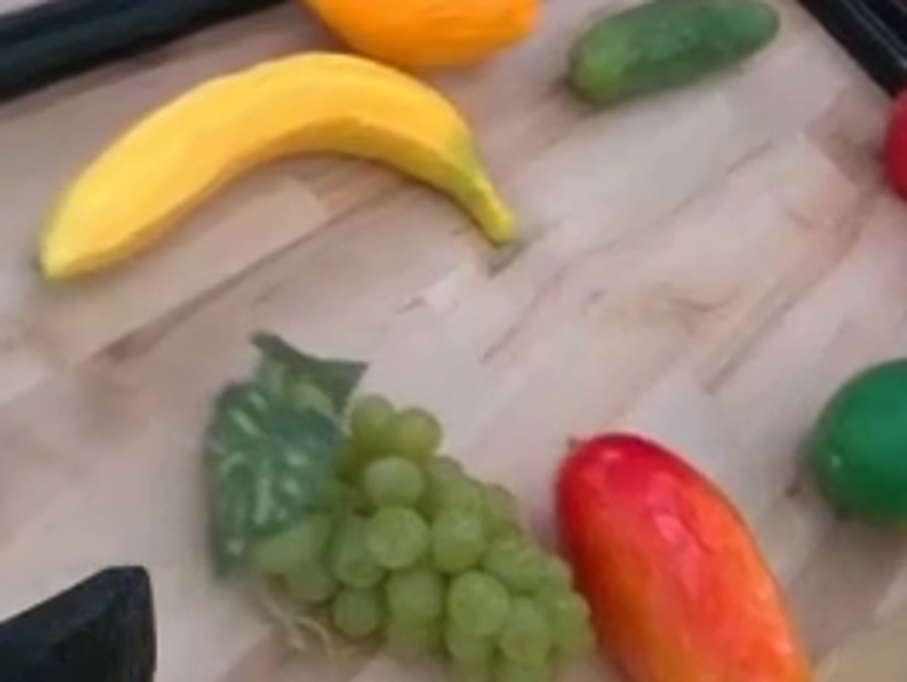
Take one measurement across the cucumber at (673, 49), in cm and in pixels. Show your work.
Physical size ≈ 4.2 cm
Opposite edges: (658, 2), (685, 83)
Size in the image = √((685 - 658)² + (83 - 2)²) = 85 px
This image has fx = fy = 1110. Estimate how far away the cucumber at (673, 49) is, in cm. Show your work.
Depth = focal length · physical size / size in the image = 1110 · 4.2 / 85 = 54.8 cm
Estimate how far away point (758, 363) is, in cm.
50.5
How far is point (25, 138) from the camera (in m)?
0.381
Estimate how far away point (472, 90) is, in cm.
50.5
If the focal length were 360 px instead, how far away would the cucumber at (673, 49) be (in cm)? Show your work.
Depth = focal length · physical size / size in the image = 360 · 4.2 / 85 = 17.8 cm
